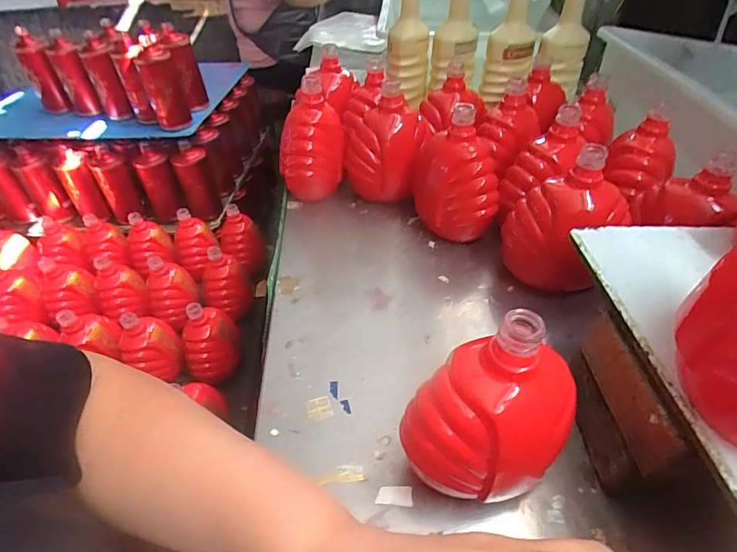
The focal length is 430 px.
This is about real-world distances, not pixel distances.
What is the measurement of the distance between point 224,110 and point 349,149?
29.78 inches

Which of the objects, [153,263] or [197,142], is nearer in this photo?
[153,263]

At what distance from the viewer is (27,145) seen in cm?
108.6

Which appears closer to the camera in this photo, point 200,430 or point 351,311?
point 200,430

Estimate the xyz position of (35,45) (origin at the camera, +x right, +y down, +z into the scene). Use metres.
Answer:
(-0.731, -0.506, 0.948)

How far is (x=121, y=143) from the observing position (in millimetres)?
1089

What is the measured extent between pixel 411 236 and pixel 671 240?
306 mm

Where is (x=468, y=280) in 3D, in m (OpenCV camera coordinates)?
(0.126, 0.005, 0.544)

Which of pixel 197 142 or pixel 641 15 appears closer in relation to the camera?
pixel 641 15

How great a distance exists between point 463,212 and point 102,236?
34.30 inches

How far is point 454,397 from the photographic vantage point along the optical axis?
29.2cm

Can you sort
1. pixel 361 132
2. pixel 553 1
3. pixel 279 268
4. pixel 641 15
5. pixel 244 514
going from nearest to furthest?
pixel 244 514, pixel 279 268, pixel 361 132, pixel 641 15, pixel 553 1

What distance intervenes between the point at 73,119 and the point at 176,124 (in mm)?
284

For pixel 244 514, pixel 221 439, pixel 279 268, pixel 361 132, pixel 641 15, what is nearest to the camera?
pixel 244 514

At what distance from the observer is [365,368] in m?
0.446

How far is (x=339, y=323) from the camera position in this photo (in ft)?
1.608

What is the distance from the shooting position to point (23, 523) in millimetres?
199

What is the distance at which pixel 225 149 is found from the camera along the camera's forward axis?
1204 millimetres

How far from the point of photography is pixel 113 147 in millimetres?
1093

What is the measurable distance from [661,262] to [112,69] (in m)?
1.146

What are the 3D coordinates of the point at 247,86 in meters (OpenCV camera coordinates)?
(-0.372, -0.580, 1.325)

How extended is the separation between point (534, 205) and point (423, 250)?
0.531 ft

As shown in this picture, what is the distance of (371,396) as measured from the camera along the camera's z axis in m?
0.421
